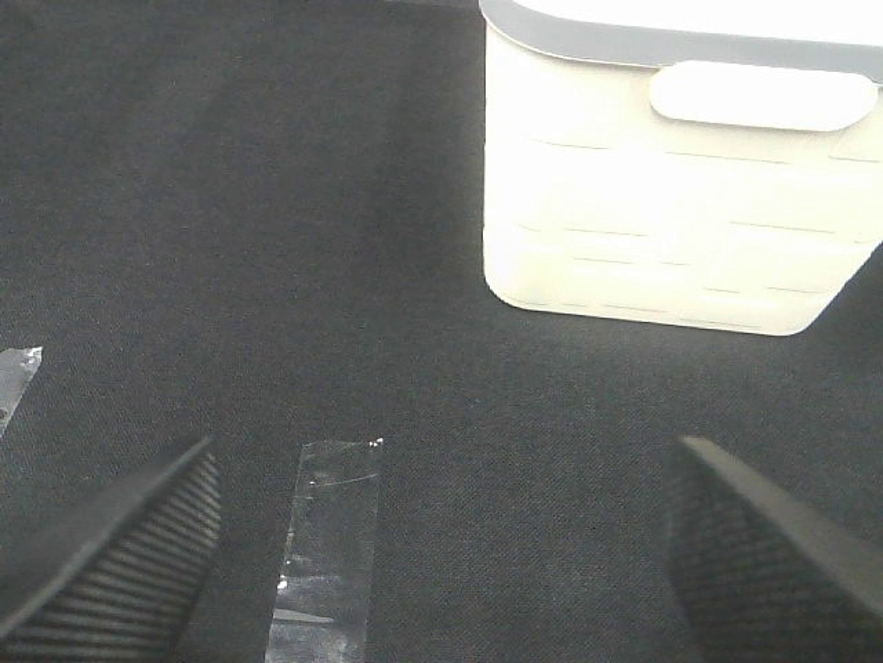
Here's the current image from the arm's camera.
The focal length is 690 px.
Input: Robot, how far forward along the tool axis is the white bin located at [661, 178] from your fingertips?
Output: Looking down the gripper's axis, the fingertips are behind the white bin located at [661, 178] by 22.6 cm.
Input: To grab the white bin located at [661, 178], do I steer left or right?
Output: With respect to the fingers, the white bin located at [661, 178] is located on the right.
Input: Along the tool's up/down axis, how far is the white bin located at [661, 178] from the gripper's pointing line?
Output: In the wrist camera image, the vertical offset of the white bin located at [661, 178] from the gripper's pointing line is 1.2 cm up.
